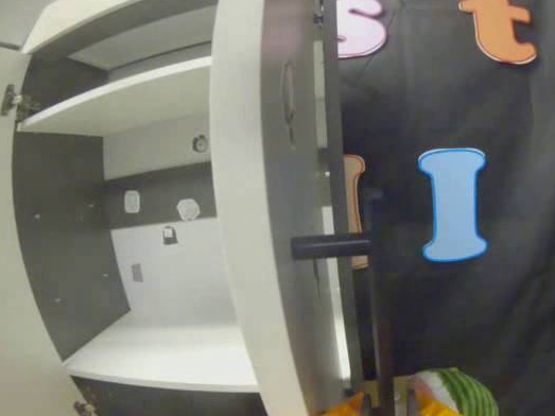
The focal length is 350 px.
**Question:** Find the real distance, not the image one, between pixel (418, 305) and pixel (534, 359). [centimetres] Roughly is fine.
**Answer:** 29 cm

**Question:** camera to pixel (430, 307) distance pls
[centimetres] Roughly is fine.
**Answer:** 47 cm

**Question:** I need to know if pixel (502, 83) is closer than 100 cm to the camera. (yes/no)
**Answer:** yes

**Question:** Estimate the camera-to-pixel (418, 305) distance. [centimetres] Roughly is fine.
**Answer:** 47 cm

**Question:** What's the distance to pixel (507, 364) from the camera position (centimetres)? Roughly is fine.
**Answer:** 45 cm

